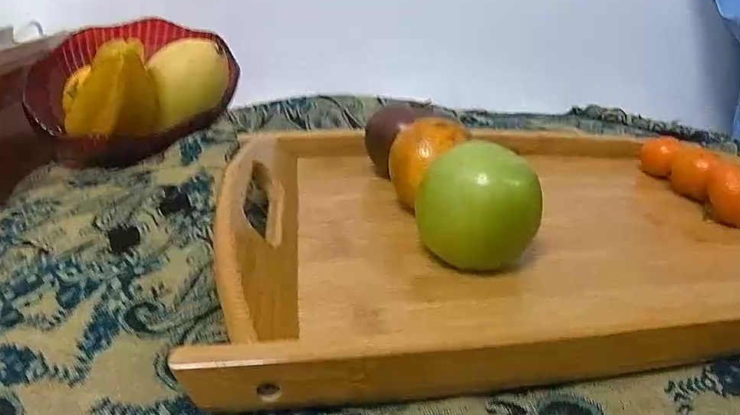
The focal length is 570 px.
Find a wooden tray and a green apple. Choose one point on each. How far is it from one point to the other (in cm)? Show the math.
Wooden tray: at (338, 308), depth ≈ 23.7 cm
Green apple: at (478, 198), depth ≈ 24.5 cm
Offset across the image ≈ 7.6 cm
Depth offset = 24.5 - 23.7 = 0.8 cm
Total distance = √(offset across the image² + depth offset²) = √(7.6² + 0.8²) = 7.6 cm
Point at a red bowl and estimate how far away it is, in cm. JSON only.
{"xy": [48, 73], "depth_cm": 43.6}
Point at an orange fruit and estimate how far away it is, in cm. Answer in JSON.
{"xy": [730, 191], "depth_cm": 33.7}
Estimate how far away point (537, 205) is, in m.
0.26
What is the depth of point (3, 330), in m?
0.22
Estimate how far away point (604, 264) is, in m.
0.29
